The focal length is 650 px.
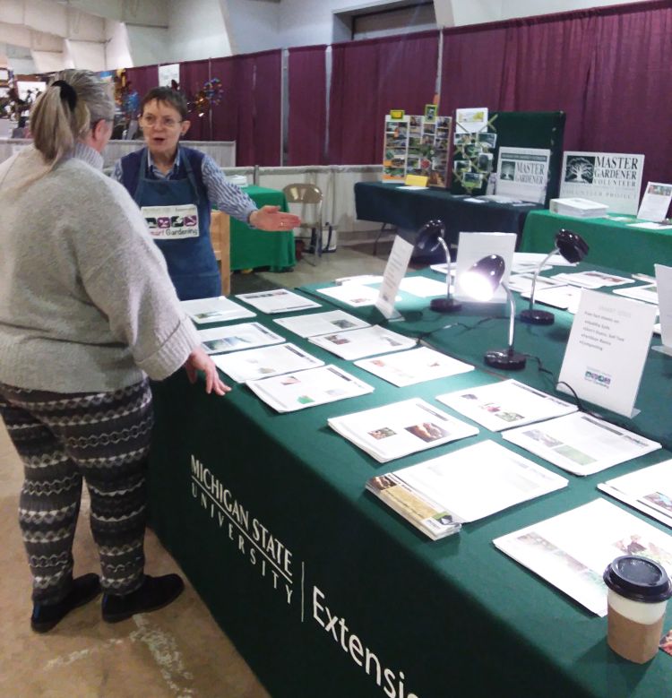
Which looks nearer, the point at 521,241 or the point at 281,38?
the point at 521,241

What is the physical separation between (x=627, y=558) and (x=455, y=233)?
4.51 meters

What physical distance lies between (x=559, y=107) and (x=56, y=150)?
5.20 meters

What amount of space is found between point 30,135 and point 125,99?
31.3 feet

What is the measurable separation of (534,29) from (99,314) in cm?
543

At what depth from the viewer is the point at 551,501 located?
1064mm

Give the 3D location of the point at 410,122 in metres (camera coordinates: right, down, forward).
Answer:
(0.67, -2.03, 5.79)

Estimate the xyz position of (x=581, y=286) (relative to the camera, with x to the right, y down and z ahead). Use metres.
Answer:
(0.95, -0.24, 2.50)

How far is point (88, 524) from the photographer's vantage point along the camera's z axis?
2.20 m

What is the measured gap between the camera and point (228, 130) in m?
9.78

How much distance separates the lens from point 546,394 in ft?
4.87

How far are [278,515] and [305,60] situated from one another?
25.7 ft

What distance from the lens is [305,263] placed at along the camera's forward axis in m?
6.09

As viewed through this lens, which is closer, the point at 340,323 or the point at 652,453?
the point at 652,453

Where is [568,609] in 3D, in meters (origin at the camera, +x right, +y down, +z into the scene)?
(0.30, 0.34, 0.83)

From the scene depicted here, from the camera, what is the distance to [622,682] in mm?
720

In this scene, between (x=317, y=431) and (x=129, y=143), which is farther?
(x=129, y=143)

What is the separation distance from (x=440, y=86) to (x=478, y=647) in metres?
6.49

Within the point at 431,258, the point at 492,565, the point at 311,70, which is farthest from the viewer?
the point at 311,70

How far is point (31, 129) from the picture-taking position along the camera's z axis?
125cm

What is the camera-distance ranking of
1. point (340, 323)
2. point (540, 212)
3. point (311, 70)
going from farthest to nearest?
1. point (311, 70)
2. point (540, 212)
3. point (340, 323)

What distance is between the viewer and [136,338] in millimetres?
1337

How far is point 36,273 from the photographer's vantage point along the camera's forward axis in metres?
1.27
